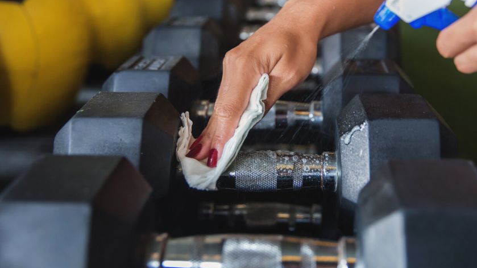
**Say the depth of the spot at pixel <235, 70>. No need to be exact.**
0.65 meters from the camera.

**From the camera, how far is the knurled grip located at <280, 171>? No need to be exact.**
Around 0.66 meters.

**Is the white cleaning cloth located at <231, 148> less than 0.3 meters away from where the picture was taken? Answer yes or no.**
No.

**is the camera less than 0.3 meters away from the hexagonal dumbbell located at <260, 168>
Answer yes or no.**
No.

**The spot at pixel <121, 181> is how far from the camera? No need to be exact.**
The camera is 0.55 meters from the spot at pixel <121, 181>.

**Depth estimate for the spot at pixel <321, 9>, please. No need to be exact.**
0.71 meters, roughly.

